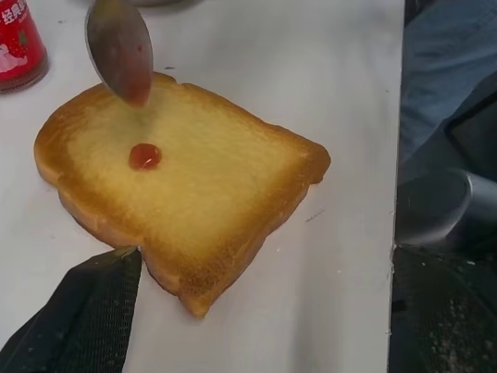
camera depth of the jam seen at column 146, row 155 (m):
0.185
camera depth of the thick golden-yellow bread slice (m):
0.182
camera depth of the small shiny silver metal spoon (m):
0.142
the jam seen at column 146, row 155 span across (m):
0.016
